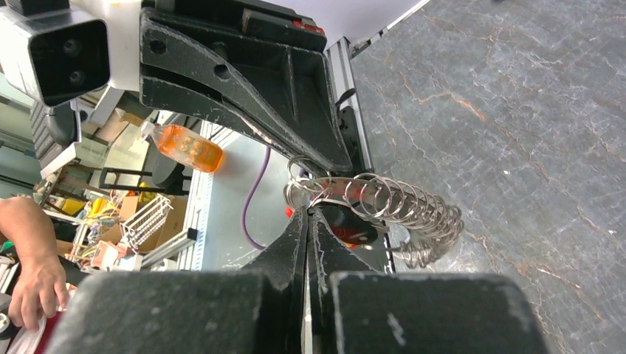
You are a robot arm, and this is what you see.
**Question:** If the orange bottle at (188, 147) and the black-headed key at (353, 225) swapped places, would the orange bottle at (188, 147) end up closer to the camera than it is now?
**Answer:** Yes

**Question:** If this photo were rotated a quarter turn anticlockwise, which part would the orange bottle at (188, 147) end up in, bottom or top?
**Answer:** Bottom

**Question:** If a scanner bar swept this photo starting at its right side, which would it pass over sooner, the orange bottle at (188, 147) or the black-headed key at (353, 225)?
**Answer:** The black-headed key

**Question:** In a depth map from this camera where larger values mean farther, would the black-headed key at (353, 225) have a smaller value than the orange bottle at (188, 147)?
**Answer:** Yes

